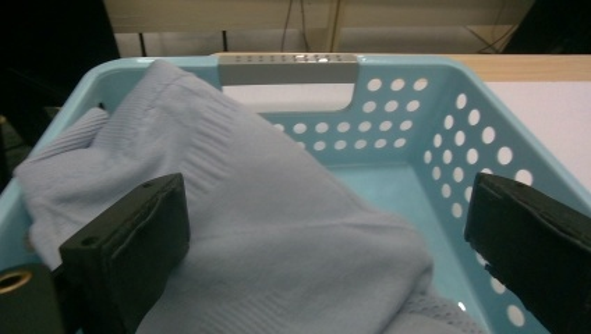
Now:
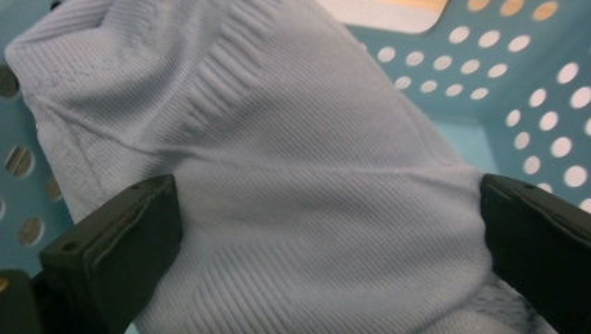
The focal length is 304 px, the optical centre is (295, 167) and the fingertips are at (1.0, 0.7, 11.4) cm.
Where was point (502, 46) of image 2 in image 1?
[402, 109]
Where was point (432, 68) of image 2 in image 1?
[359, 131]
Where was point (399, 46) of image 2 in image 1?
[329, 121]
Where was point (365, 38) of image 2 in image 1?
[302, 119]
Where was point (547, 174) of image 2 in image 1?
[455, 196]
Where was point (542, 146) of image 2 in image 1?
[448, 176]
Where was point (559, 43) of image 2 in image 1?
[438, 102]
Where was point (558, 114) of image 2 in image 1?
[451, 151]
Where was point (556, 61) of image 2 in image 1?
[440, 114]
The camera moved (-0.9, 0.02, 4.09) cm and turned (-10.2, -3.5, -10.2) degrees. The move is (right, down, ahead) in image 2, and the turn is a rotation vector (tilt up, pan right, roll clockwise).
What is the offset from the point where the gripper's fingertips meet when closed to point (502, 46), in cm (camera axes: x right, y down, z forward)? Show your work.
Match in image 1: (402, 109)
Lens distortion: small
Without the rotation = (402, 109) rotated by (10.2, 3.5, 10.2) degrees = (443, 72)
Disparity in x = 443 − 502 = -59 px
Pixels from centre = 443 − 295 = 148 px
Depth = (focal length × move right − pixels from centre × move ahead) ÷ disparity = (304 × (-0.9) − 148 × 4.09) ÷ (-59) = (-273.6 − 605.32) ÷ (-59) = -878.92 ÷ (-59) = 14.9 cm
Right of the camera ≈ 10.3 cm
Down from the camera ≈ -6.0 cm
From the fingertips = (right, down, depth) − fingertips = (10.3, -6.0, 14.9) − (1.0, 0.7, 11.4) = (9.3, -6.7, 3.5) cm
Is that point where the fingertips would close? no
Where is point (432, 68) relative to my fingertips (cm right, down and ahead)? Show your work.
Match in image 1: (359, 131)
Lens distortion: small
Without the rotation = (359, 131) rotated by (10.2, 3.5, 10.2) degrees = (392, 88)
Disparity in x = 392 − 432 = -40 px
Pixels from centre = 392 − 295 = 97 px
Depth = (focal length × move right − pixels from centre × move ahead) ÷ disparity = (304 × (-0.9) − 97 × 4.09) ÷ (-40) = (-273.6 − 396.73) ÷ (-40) = -670.33 ÷ (-40) = 16.8 cm
Right of the camera = (x − centre x) × depth ÷ focal length = (432 − 295) × 16.8 ÷ 304 = 7.6 cm
Down from the camera = (y − centre y) × depth ÷ focal length = (68 − 167) × 16.8 ÷ 304 = -5.5 cm
From the fingertips = (right, down, depth) − fingertips = (7.6, -5.5, 16.8) − (1.0, 0.7, 11.4) = (6.6, -6.2, 5.4) cm
Is that point where the fingertips would close? no
